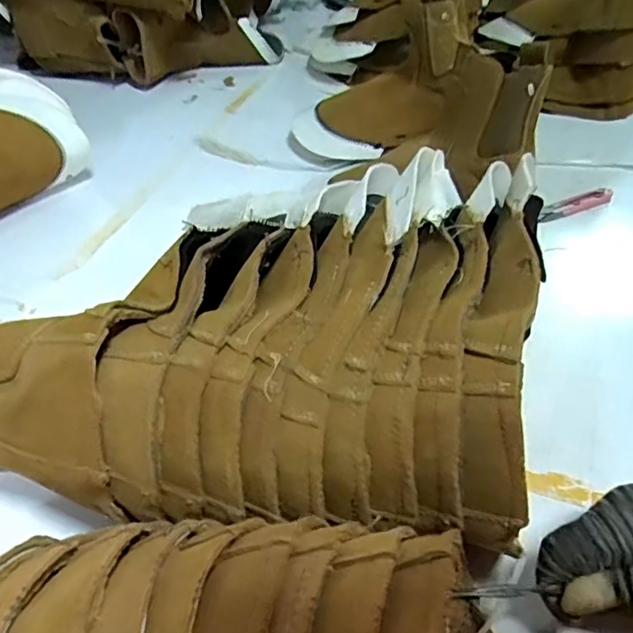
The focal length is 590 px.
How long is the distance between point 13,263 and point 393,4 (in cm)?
57.6

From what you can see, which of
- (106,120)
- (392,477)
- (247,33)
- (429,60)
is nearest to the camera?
(392,477)

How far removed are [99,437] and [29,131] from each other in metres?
0.51

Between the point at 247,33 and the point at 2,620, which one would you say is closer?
the point at 2,620

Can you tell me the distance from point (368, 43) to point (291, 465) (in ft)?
2.44

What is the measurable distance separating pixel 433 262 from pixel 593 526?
166 mm

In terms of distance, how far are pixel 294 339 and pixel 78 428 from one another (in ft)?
0.43

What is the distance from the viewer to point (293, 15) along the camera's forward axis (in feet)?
4.08

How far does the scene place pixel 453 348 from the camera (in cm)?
28.1

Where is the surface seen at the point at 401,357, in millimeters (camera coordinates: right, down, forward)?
(41, 20, 287)

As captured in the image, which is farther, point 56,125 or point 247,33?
point 247,33

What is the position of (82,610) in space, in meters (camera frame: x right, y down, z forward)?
(-0.086, 0.108, 0.217)

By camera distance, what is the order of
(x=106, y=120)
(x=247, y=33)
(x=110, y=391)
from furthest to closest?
(x=247, y=33) > (x=106, y=120) > (x=110, y=391)

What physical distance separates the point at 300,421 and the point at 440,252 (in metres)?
0.13

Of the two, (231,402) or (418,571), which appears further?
(231,402)

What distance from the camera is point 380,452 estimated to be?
286 millimetres

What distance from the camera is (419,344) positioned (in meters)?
0.29

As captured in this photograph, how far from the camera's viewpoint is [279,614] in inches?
8.19

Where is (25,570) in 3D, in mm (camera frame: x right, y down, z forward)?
(-124, 108, 251)

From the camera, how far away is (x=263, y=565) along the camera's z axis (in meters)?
0.23

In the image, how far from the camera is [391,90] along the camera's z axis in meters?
0.70

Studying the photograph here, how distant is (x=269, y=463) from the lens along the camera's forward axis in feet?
0.98

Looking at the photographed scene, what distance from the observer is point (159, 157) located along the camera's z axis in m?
0.83
